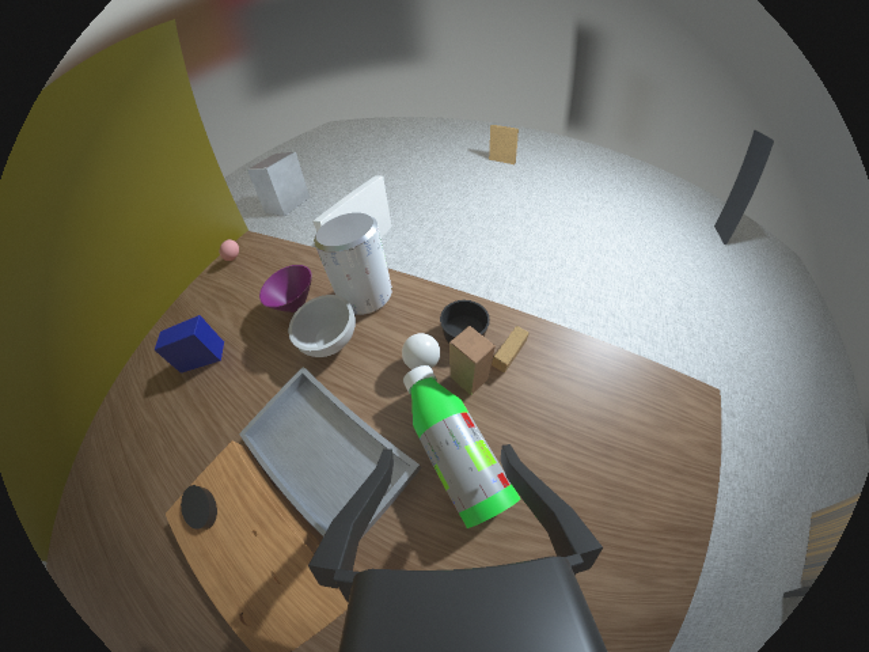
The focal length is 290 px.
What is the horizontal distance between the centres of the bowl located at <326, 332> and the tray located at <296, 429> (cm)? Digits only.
14.4
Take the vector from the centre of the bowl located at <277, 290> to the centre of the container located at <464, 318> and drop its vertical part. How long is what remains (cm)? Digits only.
24.2
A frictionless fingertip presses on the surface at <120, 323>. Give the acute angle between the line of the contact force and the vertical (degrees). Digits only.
90
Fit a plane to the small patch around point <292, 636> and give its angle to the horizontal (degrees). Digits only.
0
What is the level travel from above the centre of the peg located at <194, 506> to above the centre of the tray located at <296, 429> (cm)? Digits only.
15.2
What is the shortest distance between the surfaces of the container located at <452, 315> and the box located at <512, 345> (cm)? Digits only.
2.3
